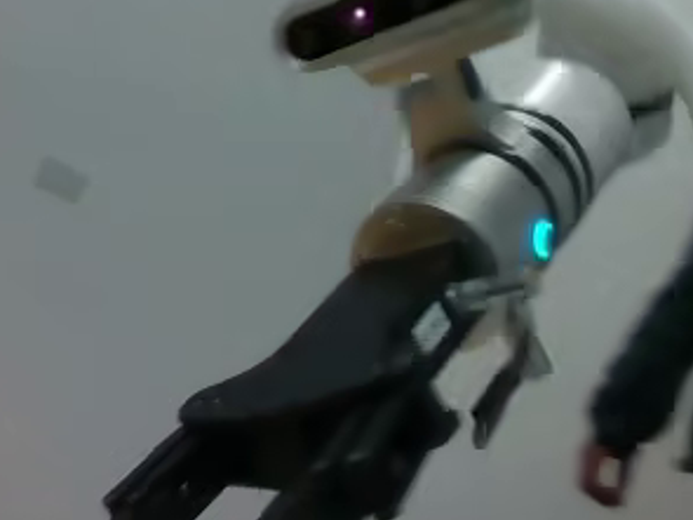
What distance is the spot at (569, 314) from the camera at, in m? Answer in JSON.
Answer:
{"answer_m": 2.555}
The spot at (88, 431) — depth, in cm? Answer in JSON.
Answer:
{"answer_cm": 86.3}
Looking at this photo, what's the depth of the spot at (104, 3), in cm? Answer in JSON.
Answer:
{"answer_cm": 86.5}
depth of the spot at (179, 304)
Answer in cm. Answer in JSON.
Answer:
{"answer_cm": 86.9}
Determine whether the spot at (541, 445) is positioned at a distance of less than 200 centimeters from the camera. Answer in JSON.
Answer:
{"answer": false}
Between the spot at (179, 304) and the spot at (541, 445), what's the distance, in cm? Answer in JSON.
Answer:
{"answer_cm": 193.5}
